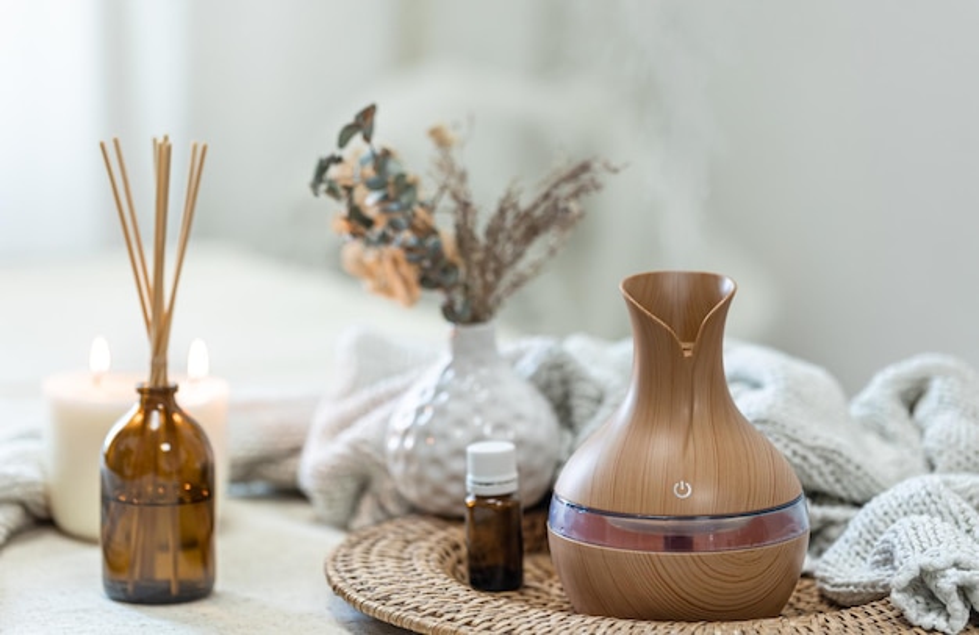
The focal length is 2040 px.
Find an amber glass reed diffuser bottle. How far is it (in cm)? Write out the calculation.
Pixel: (157, 438)
Endpoints: (157, 144), (160, 601)
Span in the image = √((160 − 157)² + (601 − 144)²) = 457 px
Physical span ≈ 20.4 cm
Distance from the camera = focal length × physical span / span in the image = 2040 × 20.4 / 457 = 91.1 cm
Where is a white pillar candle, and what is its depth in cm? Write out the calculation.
Pixel: (96, 419)
Endpoints: (46, 468), (221, 379)
Span in the image = √((221 − 46)² + (468 − 379)²) = 196 px
Physical span ≈ 9.8 cm
Distance from the camera = focal length × physical span / span in the image = 2040 × 9.8 / 196 = 102.0 cm
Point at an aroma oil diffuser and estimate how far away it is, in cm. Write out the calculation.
Pixel: (679, 479)
Endpoints: (676, 272), (682, 620)
Span in the image = √((682 − 676)² + (620 − 272)²) = 348 px
Physical span ≈ 14.2 cm
Distance from the camera = focal length × physical span / span in the image = 2040 × 14.2 / 348 = 83.2 cm
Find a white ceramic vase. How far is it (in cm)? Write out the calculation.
Pixel: (468, 419)
Endpoints: (401, 491), (519, 376)
Span in the image = √((519 − 401)² + (491 − 376)²) = 165 px
Physical span ≈ 8.0 cm
Distance from the camera = focal length × physical span / span in the image = 2040 × 8.0 / 165 = 98.9 cm
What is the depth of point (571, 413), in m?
1.031
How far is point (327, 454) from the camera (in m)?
1.037
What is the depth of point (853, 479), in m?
0.933
